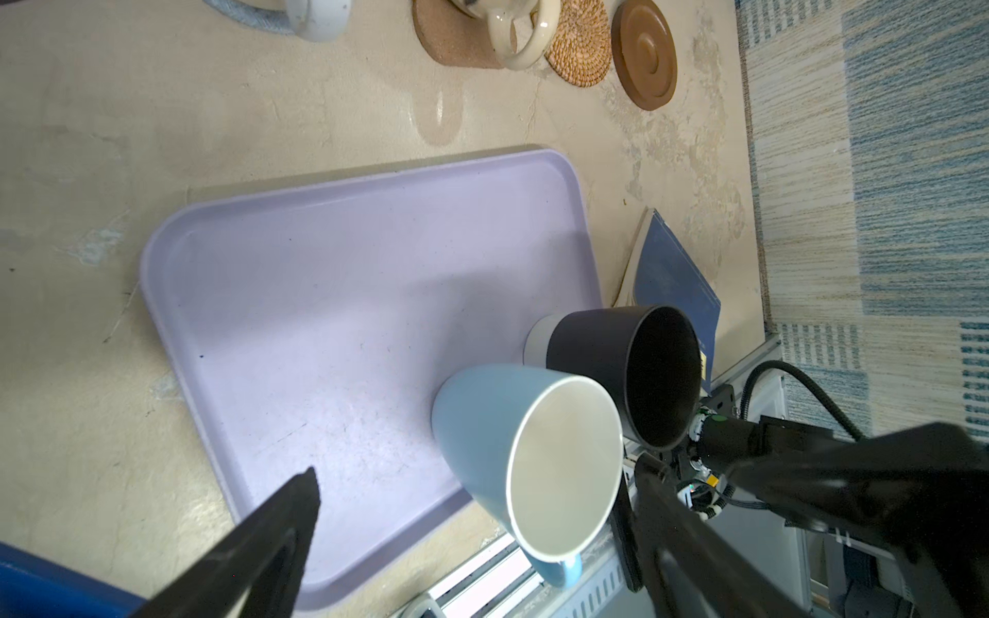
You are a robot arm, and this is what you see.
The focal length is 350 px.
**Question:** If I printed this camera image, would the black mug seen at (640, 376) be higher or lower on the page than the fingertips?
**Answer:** The black mug seen at (640, 376) is higher in the camera image.

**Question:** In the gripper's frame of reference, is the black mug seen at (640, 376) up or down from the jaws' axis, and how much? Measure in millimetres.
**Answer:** The gripper's vertical error to the black mug seen at (640, 376), expressed in its own frame, is 85 millimetres down.

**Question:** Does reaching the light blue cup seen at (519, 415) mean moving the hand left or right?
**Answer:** Right, that's it.

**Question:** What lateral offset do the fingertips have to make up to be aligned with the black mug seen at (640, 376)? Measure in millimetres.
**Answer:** 132 millimetres right to line up with the black mug seen at (640, 376).

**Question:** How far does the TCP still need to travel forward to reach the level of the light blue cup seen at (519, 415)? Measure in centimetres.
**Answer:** Looks like 6 centimetres.

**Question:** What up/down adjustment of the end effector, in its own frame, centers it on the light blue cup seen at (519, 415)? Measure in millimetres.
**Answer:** The up/down move of the end effector in its own frame that lines it up with the light blue cup seen at (519, 415) is 29 millimetres down.

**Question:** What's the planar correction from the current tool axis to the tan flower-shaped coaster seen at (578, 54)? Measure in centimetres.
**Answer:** The sideways and vertical offset from the gripper's axis to the tan flower-shaped coaster seen at (578, 54) is 10 centimetres right and 13 centimetres up.

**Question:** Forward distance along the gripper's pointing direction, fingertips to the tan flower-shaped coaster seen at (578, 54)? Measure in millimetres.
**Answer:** It's 329 millimetres.

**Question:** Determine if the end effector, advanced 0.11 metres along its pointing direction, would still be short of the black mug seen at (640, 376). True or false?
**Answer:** true

